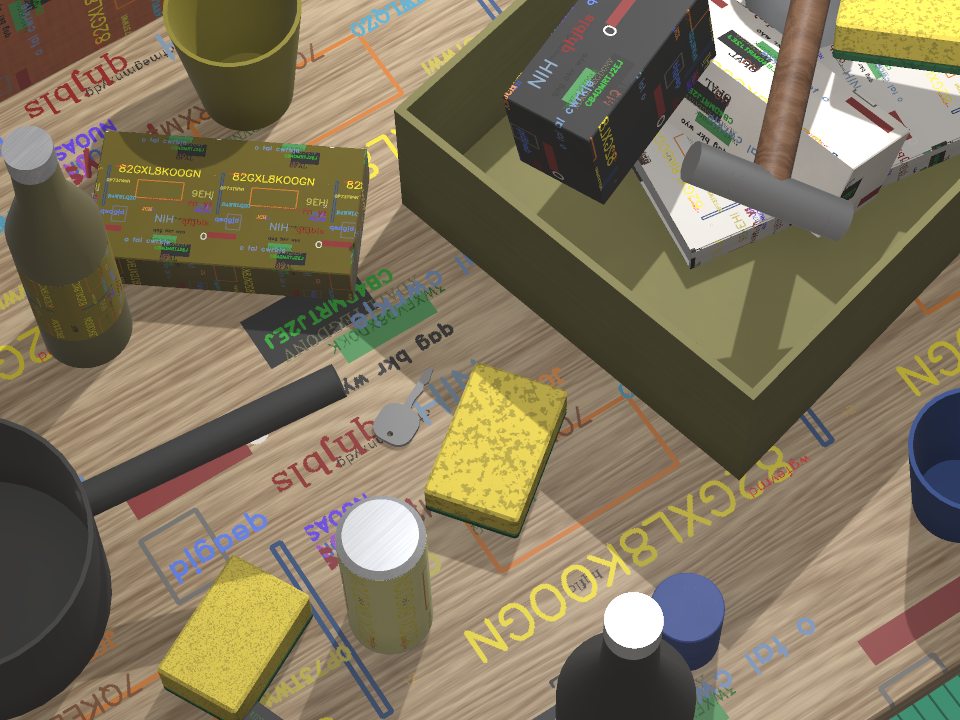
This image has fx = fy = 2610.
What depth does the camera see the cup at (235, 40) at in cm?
180 centimetres

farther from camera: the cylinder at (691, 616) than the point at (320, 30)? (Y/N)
N

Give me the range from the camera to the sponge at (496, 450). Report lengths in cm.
165 centimetres

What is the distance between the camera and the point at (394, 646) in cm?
161 centimetres

